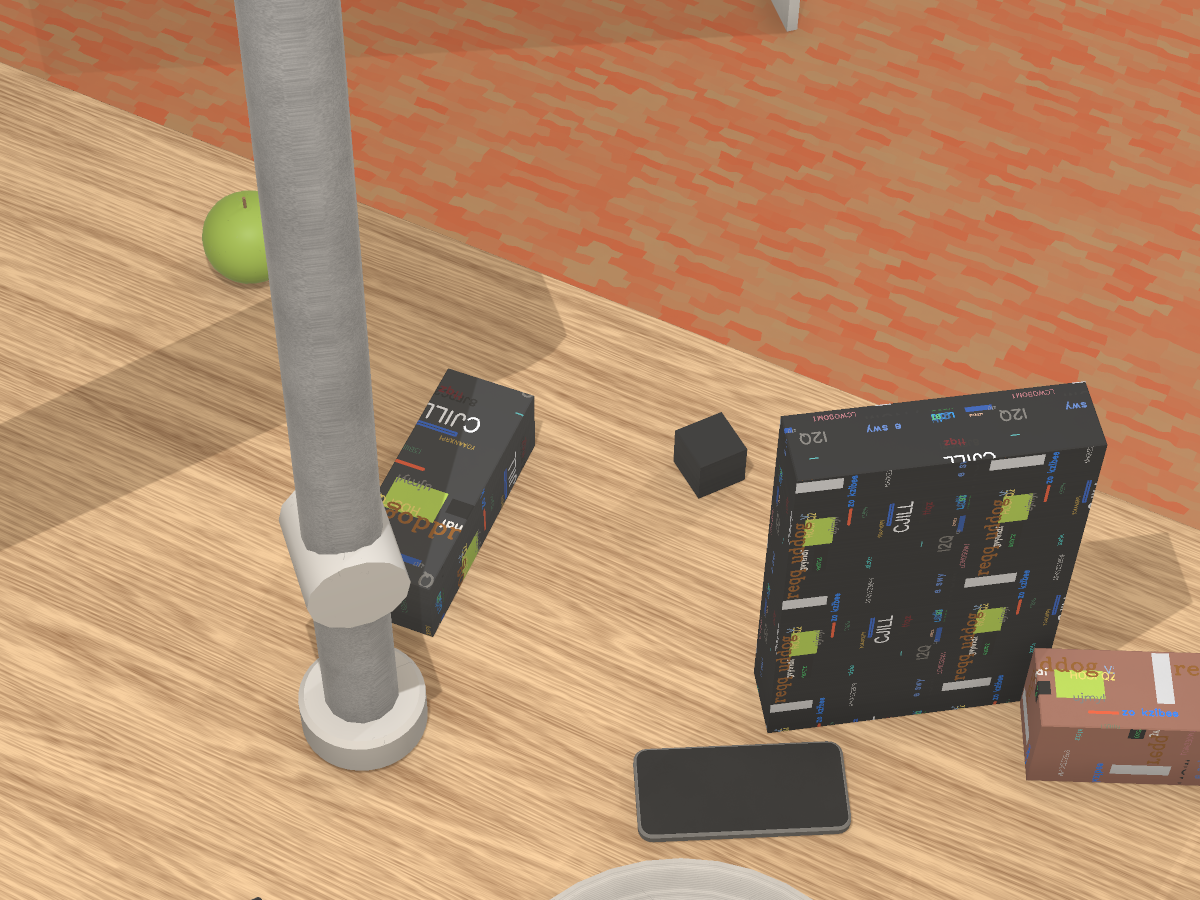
Q1. Find the real distance, not the image one, between the surface at (873, 618) and the phone at (741, 791). I need it in meters.
A1. 0.15 m

Q2. Which one is more distant from the lens: the surface at (300, 7) or the block at (710, 455)?
A2. The block at (710, 455)

Q3. More than 3 m between the camera and the box at (453, 487)? (Y/N)
A3. N

